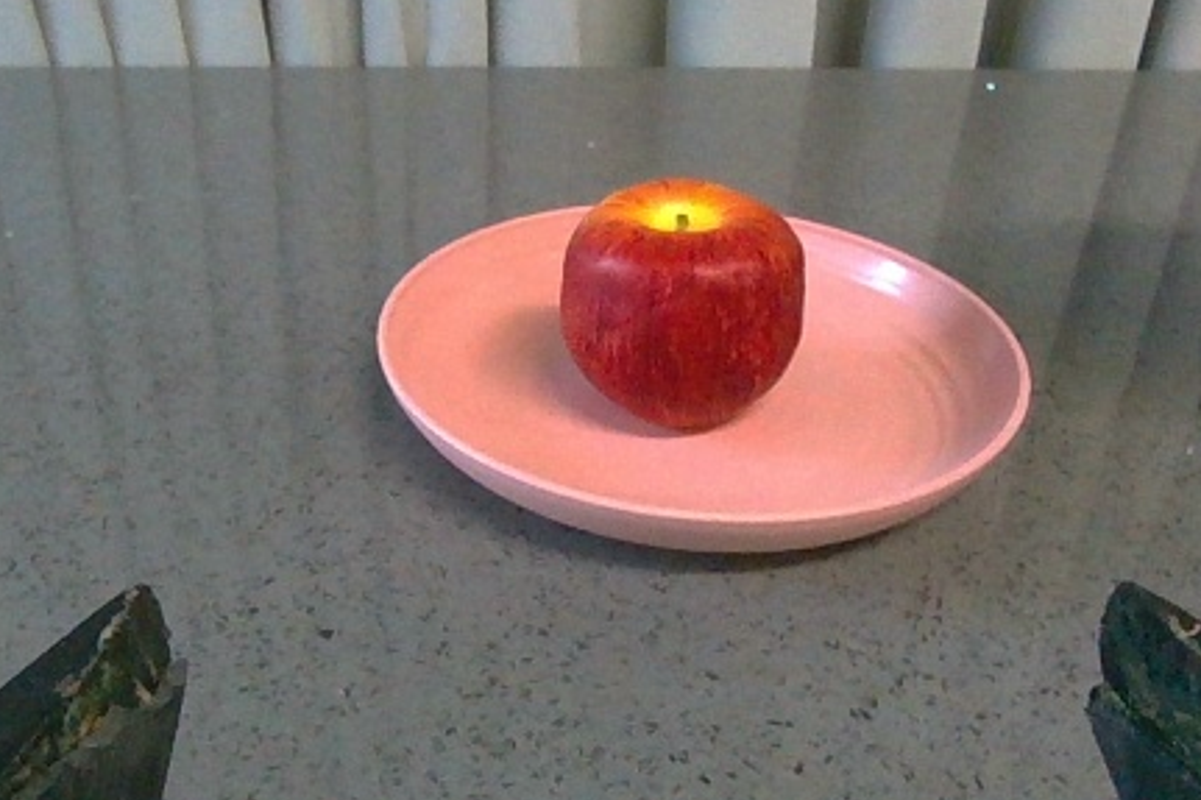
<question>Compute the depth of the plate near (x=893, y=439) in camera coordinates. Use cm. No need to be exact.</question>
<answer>It's about 33 centimeters away.</answer>
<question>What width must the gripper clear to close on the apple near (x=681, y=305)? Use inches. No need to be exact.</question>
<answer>Around 3 inches, I'd say.</answer>
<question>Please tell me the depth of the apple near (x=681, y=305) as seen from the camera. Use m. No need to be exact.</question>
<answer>About 0.30 meters from the camera.</answer>
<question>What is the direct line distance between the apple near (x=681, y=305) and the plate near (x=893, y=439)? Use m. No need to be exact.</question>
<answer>Roughly 0.08 meters.</answer>
